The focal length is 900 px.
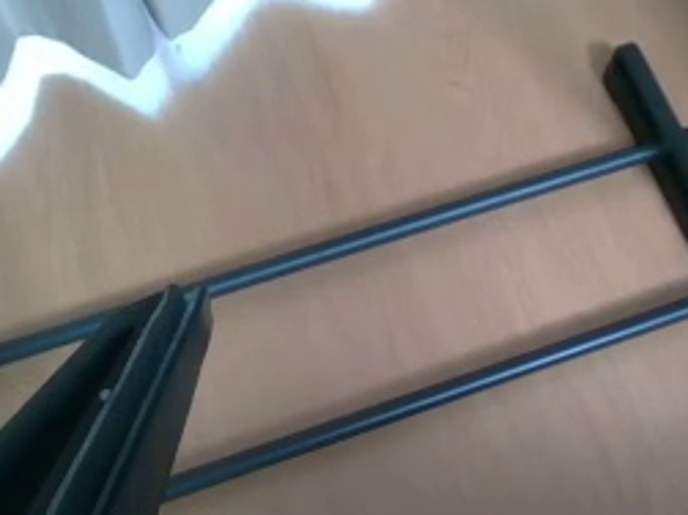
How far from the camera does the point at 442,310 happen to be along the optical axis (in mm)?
815

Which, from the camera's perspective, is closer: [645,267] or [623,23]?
[645,267]

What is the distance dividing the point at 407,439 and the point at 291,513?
11.5cm

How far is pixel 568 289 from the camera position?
81.5 centimetres

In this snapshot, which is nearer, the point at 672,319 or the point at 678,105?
the point at 672,319

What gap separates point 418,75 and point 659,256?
12.17 inches

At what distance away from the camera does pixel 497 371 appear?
766 mm

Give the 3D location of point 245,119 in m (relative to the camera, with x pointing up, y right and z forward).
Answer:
(0.135, -0.094, 0.928)

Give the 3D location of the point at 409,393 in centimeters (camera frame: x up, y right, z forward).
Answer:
(-11.9, 5.8, 77.5)

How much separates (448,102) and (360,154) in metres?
0.107

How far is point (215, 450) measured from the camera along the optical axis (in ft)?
2.534

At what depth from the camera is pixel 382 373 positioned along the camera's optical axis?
0.791m

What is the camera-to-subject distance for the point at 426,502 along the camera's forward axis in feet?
2.413

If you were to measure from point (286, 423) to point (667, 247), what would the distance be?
0.391 meters

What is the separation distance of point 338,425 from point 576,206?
315 mm

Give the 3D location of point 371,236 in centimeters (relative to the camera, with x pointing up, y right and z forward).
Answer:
(1.8, 2.7, 83.4)

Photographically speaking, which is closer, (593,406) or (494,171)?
(593,406)

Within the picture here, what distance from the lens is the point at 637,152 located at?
848 millimetres

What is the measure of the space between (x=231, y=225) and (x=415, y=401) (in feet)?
0.823

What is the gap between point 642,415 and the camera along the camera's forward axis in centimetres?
75.2

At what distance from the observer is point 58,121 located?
3.090ft
